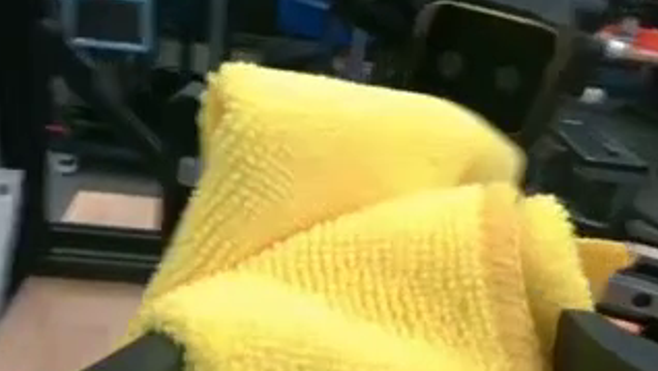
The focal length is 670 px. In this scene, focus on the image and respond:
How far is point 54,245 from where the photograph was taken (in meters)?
0.64

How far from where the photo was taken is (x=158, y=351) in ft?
0.27

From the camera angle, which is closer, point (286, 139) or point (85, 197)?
point (286, 139)

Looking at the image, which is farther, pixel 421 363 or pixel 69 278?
pixel 69 278

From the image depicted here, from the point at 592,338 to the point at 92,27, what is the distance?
2575mm

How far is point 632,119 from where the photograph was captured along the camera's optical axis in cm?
402.8

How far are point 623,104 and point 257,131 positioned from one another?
4.19 meters

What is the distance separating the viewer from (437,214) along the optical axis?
10.1 cm

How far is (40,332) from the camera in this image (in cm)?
55.3

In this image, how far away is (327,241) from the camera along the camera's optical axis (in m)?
0.10

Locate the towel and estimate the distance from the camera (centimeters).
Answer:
(369, 355), 8.8 centimeters

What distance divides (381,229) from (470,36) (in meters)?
0.12

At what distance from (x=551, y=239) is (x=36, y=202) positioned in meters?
0.58

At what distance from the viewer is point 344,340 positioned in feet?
0.29

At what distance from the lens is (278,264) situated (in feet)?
0.32

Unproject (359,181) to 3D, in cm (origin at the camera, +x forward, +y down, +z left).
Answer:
(10.8, -0.1, -0.5)

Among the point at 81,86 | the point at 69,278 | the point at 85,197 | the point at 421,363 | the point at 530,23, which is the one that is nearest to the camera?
the point at 421,363

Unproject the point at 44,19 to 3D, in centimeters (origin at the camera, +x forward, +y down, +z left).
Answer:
(53.7, -13.1, 22.6)
